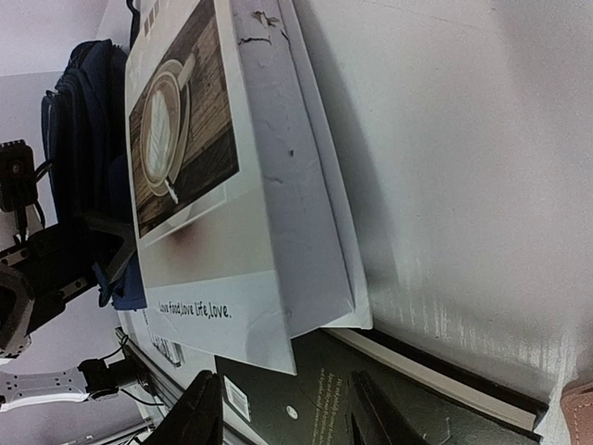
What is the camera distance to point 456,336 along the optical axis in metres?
0.11

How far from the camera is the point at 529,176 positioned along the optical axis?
0.09 m

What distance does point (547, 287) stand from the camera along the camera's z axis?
0.08 metres

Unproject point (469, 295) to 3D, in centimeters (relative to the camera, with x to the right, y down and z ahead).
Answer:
(6.9, 2.8, 10.8)

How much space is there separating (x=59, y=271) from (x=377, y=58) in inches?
10.93

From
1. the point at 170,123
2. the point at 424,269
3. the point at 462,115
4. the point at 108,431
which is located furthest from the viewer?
the point at 108,431

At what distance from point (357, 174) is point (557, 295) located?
96mm

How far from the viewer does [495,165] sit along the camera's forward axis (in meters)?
0.09

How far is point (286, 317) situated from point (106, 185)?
0.24 metres

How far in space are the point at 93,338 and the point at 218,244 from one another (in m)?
0.85

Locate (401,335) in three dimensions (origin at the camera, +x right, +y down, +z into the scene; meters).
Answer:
(0.051, 0.051, 0.134)

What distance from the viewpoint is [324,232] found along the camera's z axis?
0.12m

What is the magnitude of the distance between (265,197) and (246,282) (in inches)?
1.26

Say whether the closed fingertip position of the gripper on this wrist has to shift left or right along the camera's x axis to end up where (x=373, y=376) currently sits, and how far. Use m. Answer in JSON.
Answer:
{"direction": "right", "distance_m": 0.034}

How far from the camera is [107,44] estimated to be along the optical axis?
29.9 centimetres

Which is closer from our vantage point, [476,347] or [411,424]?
[411,424]

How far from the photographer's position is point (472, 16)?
8.5 cm

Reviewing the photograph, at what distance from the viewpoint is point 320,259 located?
11.3cm

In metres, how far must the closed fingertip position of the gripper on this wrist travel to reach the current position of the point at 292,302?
0.03

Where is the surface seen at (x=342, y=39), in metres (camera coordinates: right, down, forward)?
(0.024, -0.084, 0.128)

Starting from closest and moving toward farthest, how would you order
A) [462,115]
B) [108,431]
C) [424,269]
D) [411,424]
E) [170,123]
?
[411,424] < [462,115] < [424,269] < [170,123] < [108,431]

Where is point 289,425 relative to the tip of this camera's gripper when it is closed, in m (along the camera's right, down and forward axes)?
(-0.002, 0.083, 0.090)

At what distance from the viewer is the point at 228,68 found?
4.41 inches

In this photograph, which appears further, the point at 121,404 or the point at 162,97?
the point at 121,404

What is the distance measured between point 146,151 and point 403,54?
15.3cm

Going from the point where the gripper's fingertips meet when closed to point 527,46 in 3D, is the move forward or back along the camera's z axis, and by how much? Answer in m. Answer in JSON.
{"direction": "back", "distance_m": 0.020}

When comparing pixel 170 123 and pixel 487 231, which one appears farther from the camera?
pixel 170 123
